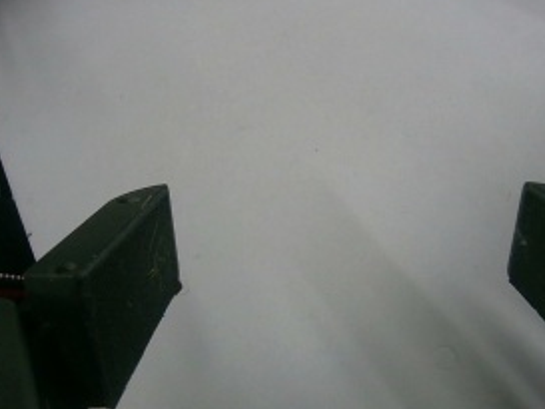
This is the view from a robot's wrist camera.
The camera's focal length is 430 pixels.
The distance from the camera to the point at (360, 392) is 120 millimetres.
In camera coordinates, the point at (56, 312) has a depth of 72 millimetres.
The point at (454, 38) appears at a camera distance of 179 millimetres.
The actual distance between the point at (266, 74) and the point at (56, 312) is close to 158 millimetres.
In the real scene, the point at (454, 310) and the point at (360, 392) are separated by 36 millimetres, point to point.
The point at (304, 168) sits 169 millimetres from the camera.
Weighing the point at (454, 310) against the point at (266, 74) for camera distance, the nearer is the point at (454, 310).
